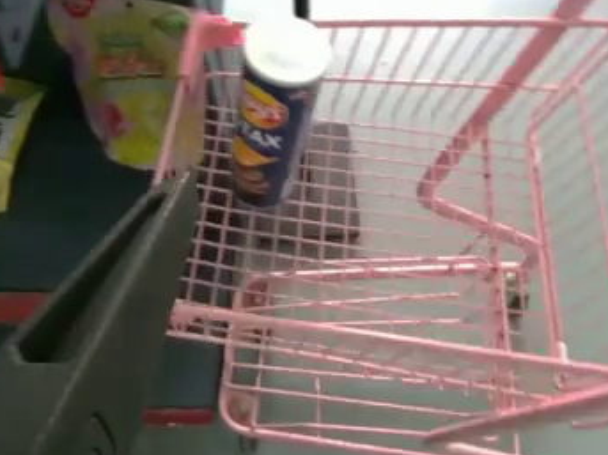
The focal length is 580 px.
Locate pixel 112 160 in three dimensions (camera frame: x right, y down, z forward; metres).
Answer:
(-0.234, -0.084, 0.747)

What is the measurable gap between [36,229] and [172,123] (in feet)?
0.93

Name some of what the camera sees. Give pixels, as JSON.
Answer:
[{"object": "cart basket", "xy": [392, 337]}]

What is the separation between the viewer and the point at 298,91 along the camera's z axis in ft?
1.46

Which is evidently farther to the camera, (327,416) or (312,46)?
(327,416)

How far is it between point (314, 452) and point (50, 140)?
70.7 centimetres

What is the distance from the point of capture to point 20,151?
0.75 meters

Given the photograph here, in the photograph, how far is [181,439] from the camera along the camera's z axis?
3.614 feet

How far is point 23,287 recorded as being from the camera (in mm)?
678

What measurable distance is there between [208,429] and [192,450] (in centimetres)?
4.4

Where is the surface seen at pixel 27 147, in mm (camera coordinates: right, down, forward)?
(-337, -99, 754)

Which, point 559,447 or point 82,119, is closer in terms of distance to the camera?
point 82,119

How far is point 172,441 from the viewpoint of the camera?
110.1cm

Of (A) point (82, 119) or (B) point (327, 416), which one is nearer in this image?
(A) point (82, 119)

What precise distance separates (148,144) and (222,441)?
2.071 ft

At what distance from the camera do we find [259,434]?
979 millimetres

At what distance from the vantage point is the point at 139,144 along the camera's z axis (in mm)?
706

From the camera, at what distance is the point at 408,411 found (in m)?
1.12
